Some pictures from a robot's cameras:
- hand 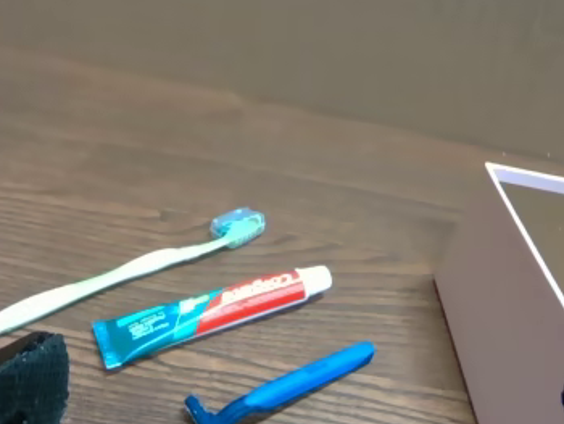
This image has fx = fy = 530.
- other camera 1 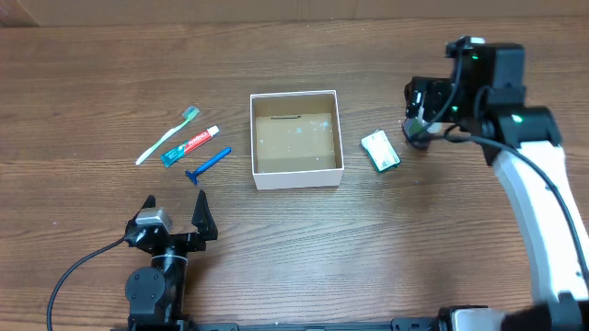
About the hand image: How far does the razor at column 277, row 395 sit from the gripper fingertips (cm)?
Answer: 18.6 cm
